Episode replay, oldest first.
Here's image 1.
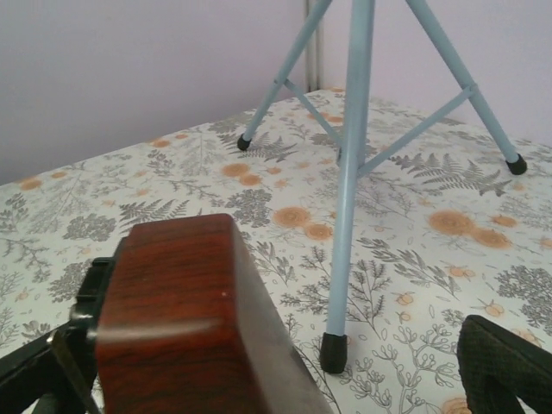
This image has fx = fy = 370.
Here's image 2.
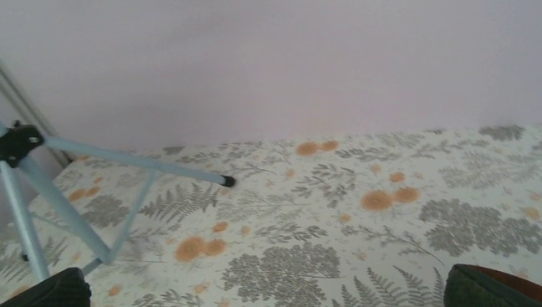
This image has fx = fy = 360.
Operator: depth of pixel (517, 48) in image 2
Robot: 48.3 centimetres
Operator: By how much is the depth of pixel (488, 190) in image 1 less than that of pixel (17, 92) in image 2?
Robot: 35.4 centimetres
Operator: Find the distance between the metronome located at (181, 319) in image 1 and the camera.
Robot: 6.4 centimetres
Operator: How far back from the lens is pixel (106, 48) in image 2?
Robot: 66.8 centimetres
